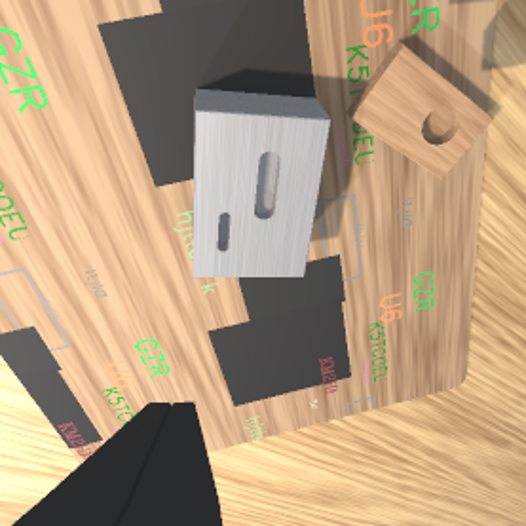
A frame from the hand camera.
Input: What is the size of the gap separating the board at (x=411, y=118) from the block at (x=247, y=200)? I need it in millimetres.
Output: 17
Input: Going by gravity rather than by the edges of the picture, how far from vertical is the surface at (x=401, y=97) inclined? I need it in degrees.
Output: 90
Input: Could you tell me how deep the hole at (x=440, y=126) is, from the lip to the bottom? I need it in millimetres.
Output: 8
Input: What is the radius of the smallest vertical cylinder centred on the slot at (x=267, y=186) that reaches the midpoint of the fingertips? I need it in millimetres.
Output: 38
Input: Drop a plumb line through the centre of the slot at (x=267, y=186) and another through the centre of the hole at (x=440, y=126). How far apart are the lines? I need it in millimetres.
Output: 97
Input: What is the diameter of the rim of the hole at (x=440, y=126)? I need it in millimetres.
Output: 21
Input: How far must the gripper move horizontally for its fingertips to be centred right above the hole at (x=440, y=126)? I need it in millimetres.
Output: 133
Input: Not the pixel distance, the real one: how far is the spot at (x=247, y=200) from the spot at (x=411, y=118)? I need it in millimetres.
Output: 94
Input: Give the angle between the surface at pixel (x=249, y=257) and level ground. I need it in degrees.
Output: 0
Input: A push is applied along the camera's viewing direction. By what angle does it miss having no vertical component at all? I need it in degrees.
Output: 53
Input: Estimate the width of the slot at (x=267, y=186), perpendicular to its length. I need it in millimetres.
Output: 10
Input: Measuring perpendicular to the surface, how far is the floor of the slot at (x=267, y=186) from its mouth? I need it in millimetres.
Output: 7
